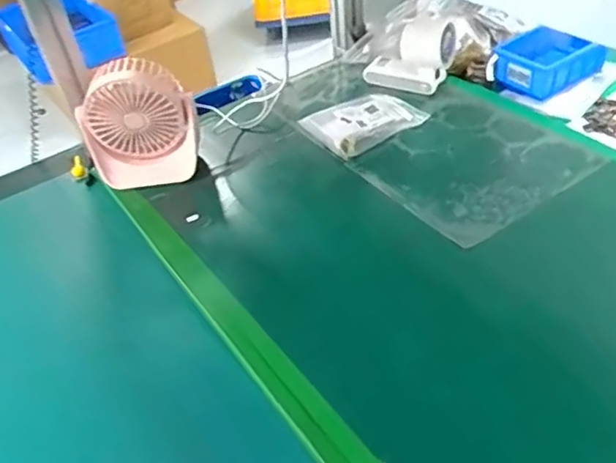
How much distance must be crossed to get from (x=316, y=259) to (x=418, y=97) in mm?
278

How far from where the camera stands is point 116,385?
69.3 centimetres

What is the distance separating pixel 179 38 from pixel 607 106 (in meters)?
1.636

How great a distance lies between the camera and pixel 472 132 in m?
0.717

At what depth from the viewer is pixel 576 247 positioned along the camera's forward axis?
2.305 feet

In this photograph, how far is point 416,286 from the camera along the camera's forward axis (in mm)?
719

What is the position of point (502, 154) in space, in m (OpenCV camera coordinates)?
(0.231, -0.091, 0.679)

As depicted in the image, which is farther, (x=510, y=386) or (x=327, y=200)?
(x=510, y=386)

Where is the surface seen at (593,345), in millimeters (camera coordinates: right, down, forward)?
(374, 149, 748)

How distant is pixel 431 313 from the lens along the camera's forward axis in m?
0.744

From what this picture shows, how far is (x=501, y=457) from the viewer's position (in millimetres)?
797

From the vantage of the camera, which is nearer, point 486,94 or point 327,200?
point 327,200

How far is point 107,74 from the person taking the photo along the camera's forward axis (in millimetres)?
618

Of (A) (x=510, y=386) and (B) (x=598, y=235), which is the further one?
(A) (x=510, y=386)

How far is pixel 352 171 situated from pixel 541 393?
1.324 feet

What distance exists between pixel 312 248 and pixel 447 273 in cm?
17.6

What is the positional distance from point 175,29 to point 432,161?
1.590 m

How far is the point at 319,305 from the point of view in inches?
27.80

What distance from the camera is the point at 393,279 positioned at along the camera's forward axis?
706 millimetres

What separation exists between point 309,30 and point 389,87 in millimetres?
1839

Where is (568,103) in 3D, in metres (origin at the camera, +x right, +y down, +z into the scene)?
(0.355, -0.174, 0.777)
